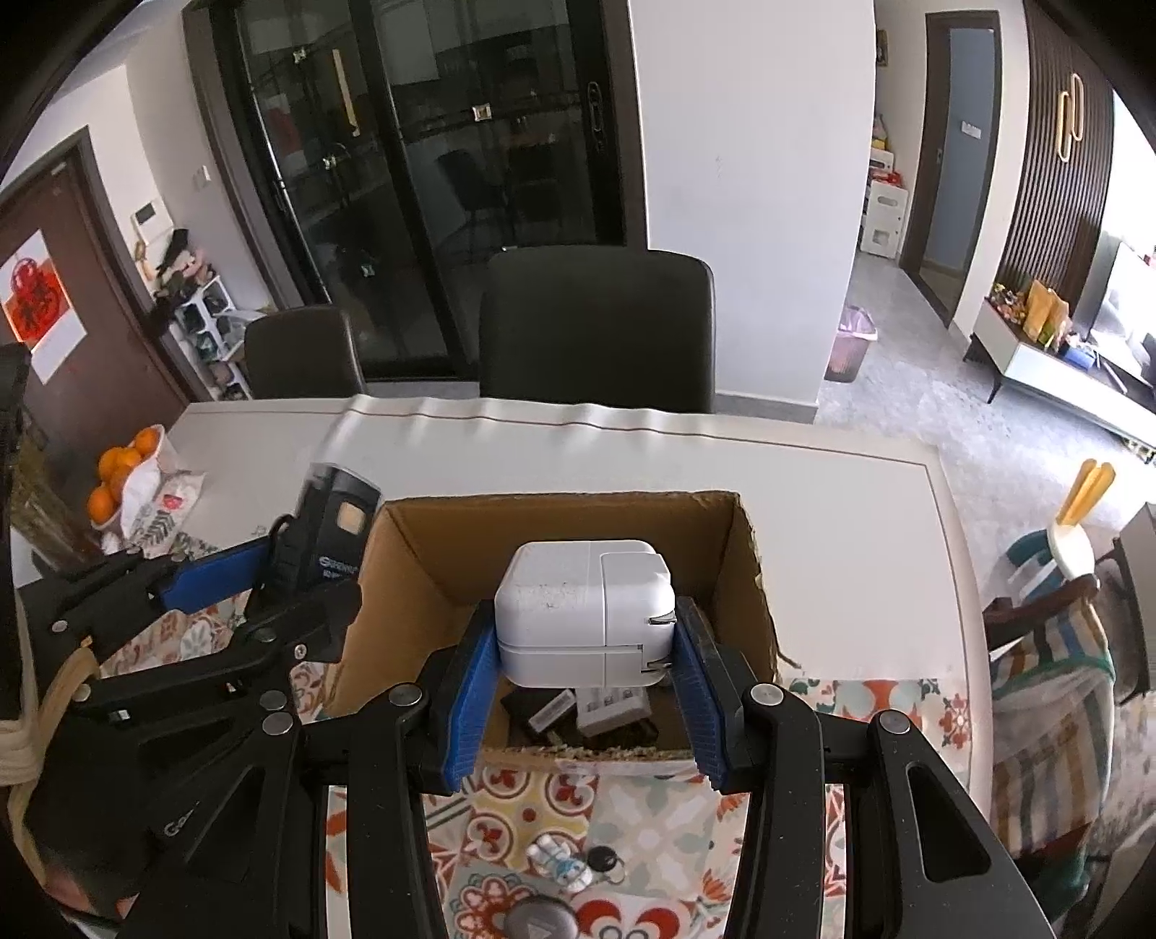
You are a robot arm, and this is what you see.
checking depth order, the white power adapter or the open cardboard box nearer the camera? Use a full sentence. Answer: In the comparison between the white power adapter and the open cardboard box, the closer to the camera is the white power adapter.
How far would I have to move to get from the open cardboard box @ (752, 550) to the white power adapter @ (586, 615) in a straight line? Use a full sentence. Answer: The 3D distance between the open cardboard box and the white power adapter comes to 15.3 centimeters.
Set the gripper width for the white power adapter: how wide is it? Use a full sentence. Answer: The real width of the white power adapter is roughly 4.2 centimeters.
